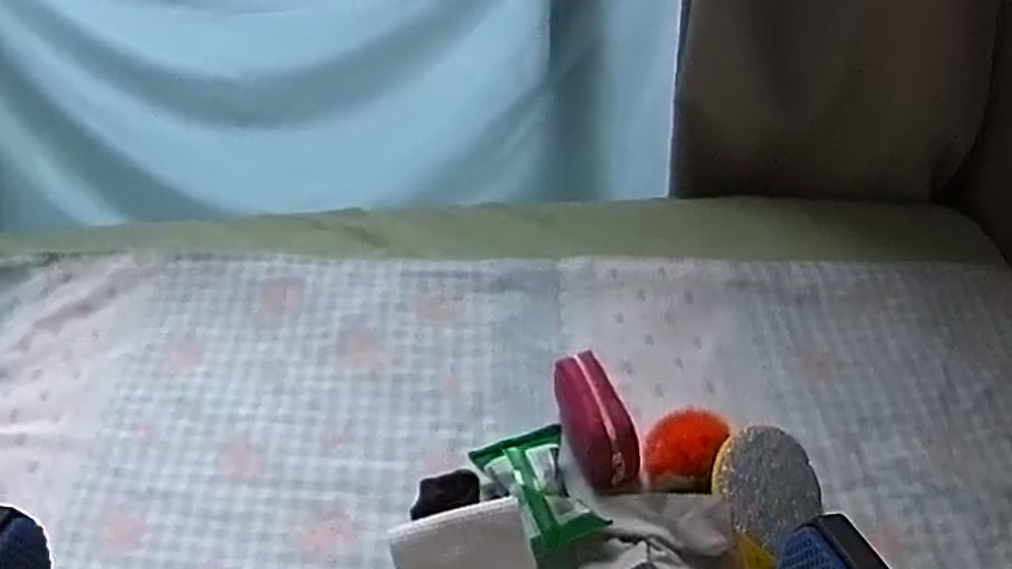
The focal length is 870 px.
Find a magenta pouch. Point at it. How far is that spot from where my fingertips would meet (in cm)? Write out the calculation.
Where the fingertips would meet: pixel (417, 496), depth ≈ 13.1 cm
Magenta pouch: pixel (597, 420), depth ≈ 64.4 cm
Forward = object depth - fingertip depth = 64.4 - 13.1 = 51.3 cm
Right of the fingertips ≈ 13.6 cm
Down from the fingertips ≈ 8.0 cm
Straight-line distance = √(forward² + right² + down²) = √(51.3² + 13.6² + 8.0²) = 53.7 cm
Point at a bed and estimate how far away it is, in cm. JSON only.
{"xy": [137, 479], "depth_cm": 70.1}
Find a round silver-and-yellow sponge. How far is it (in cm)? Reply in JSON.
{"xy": [766, 490], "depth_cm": 58.9}
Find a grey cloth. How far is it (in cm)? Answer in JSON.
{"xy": [665, 554], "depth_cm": 60.4}
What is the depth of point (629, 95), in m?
1.13
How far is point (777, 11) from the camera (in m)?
0.85
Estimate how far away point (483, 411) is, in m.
0.74
